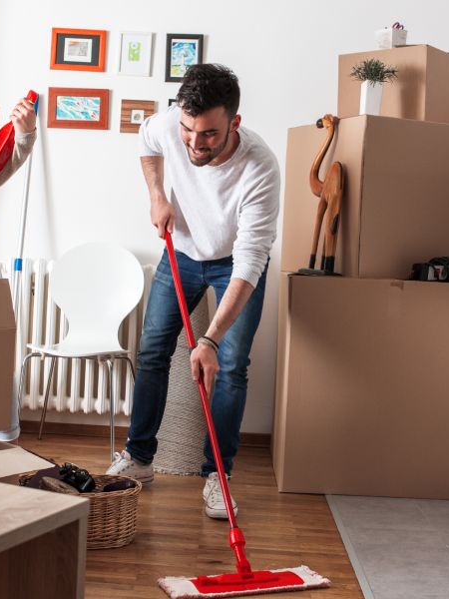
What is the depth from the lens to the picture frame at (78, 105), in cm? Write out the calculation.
Edge pixels: (46, 107), (110, 109)
Real size parallel to the image plane ≈ 25.6 cm
Size in the image = √((110 − 46)² + (109 − 107)²) = 64 px
Focal length ≈ 850 px
Distance = focal length × real size ÷ size in the image = 850 × 25.6 ÷ 64 = 340.0 cm
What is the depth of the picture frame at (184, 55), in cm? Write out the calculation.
Edge pixels: (178, 33), (178, 82)
Real size parallel to the image plane ≈ 19.5 cm
Size in the image = 82 − 33 = 49 px
Distance = focal length × real size ÷ size in the image = 850 × 19.5 ÷ 49 = 338.3 cm
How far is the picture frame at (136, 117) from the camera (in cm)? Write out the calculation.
Edge pixels: (120, 110), (156, 110)
Real size parallel to the image plane ≈ 14.7 cm
Size in the image = 156 − 120 = 36 px
Distance = focal length × real size ÷ size in the image = 850 × 14.7 ÷ 36 = 347.1 cm
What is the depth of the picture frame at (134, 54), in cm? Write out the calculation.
Edge pixels: (136, 31), (136, 76)
Real size parallel to the image plane ≈ 18.0 cm
Size in the image = 76 − 31 = 45 px
Distance = focal length × real size ÷ size in the image = 850 × 18.0 ÷ 45 = 340.0 cm
